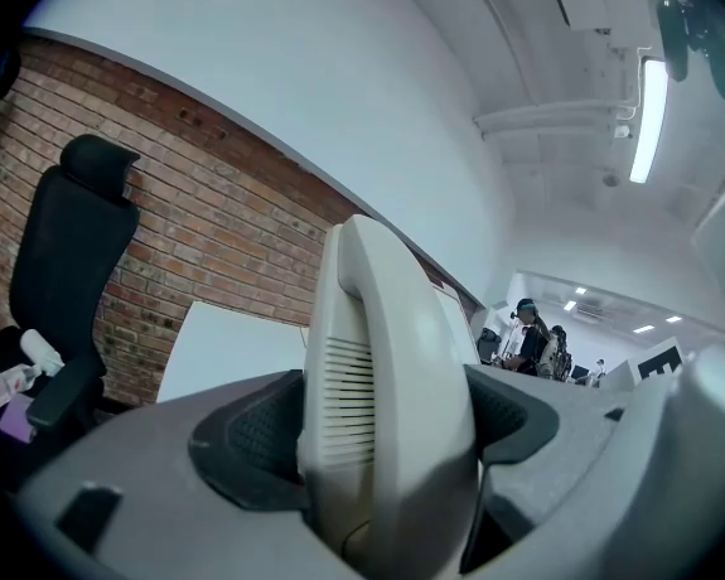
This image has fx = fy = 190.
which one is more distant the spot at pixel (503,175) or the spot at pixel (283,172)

It's the spot at pixel (503,175).

